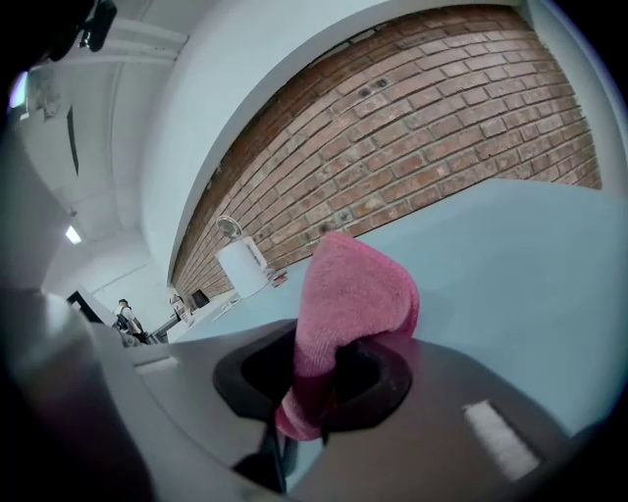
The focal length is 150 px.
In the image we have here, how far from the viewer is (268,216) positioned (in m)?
0.675

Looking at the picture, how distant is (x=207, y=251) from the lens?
3.531 ft

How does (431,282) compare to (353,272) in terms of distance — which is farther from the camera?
(431,282)

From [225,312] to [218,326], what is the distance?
0.107m

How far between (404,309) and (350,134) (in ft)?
1.757

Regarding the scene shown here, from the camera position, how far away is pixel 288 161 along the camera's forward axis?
1.771 ft

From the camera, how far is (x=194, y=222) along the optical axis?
102.3 centimetres

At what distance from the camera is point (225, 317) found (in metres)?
0.447

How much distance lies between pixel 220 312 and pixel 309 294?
2.102ft

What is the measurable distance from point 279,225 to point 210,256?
2.753ft

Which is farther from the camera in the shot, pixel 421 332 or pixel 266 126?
pixel 266 126

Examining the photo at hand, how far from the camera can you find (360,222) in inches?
20.11

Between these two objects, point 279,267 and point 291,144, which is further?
point 279,267

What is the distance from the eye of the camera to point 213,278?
120.9 cm

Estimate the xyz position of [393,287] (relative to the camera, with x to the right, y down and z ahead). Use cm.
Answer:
(5.1, 2.7, 8.8)

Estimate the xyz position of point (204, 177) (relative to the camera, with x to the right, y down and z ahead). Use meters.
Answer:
(-0.622, -0.387, 0.675)

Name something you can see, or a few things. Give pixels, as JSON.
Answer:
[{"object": "plain white wall", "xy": [245, 88]}]

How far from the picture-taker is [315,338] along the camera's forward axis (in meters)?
0.073
